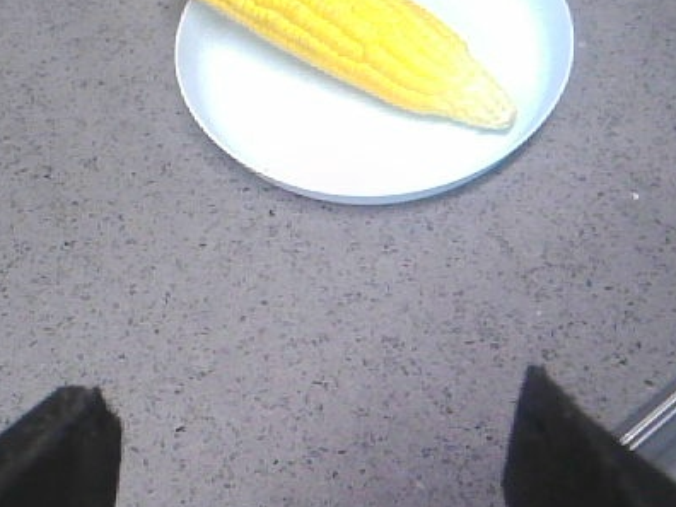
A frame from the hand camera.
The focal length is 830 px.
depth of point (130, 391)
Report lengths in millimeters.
326mm from the camera.
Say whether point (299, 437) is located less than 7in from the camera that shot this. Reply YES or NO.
NO
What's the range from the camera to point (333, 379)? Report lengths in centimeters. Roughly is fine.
32cm or so.
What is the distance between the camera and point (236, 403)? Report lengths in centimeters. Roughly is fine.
It's roughly 32cm from the lens.
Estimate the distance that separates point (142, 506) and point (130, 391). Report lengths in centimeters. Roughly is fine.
About 5cm.
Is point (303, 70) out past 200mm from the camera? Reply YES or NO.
YES
